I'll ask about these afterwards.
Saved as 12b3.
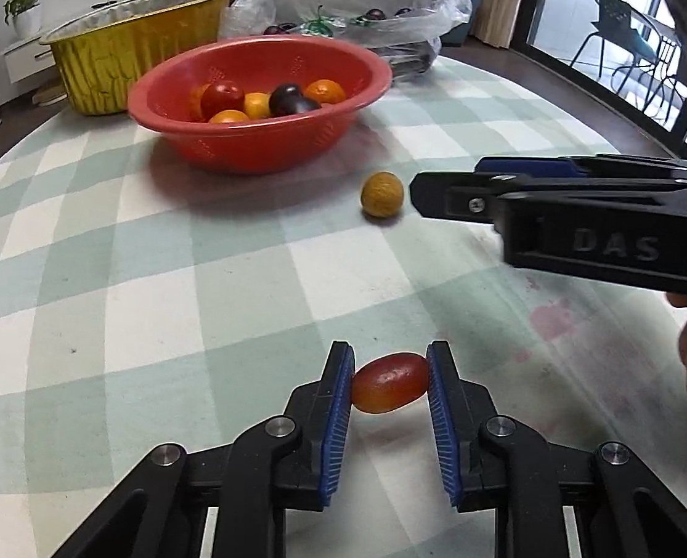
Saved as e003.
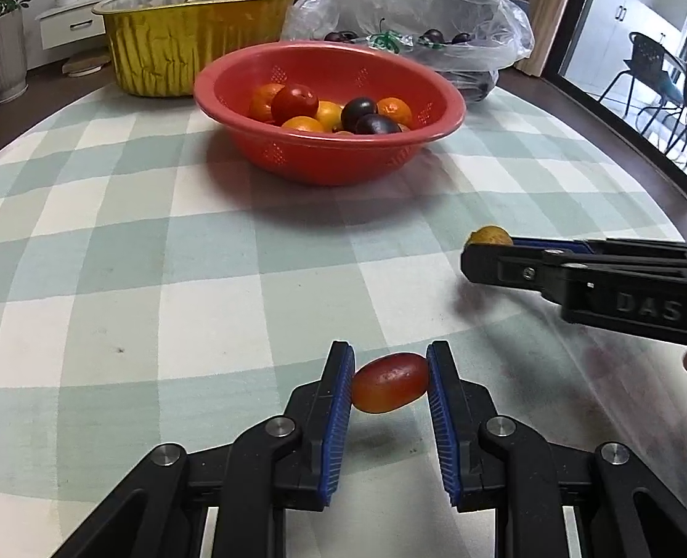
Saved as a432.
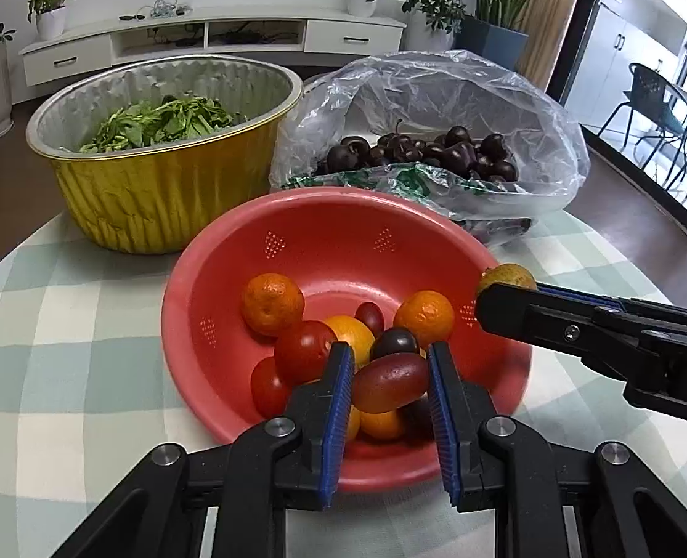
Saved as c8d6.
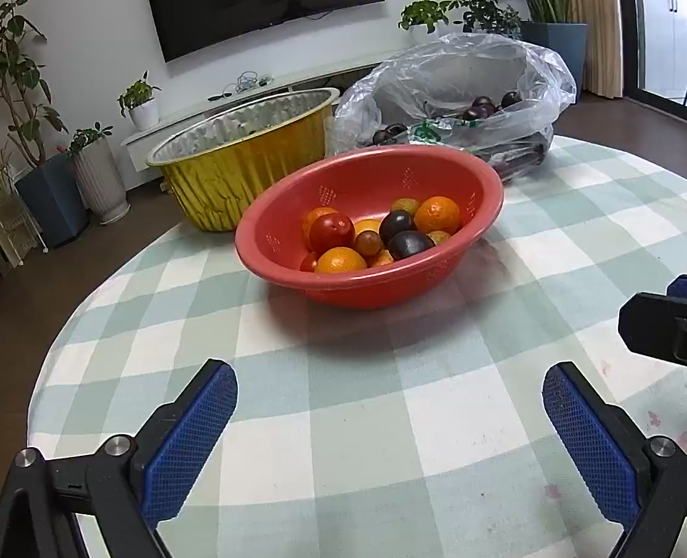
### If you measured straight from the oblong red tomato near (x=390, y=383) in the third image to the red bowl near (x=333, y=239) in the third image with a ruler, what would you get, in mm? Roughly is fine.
167

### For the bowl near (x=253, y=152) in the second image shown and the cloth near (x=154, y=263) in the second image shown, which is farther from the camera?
bowl

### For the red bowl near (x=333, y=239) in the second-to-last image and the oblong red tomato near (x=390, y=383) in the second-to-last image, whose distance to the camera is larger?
red bowl

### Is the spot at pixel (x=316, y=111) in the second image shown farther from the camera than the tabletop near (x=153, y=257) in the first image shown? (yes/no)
Yes

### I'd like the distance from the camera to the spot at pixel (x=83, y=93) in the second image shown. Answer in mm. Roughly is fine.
1364

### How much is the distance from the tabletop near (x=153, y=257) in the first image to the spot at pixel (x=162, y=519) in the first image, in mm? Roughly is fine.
174

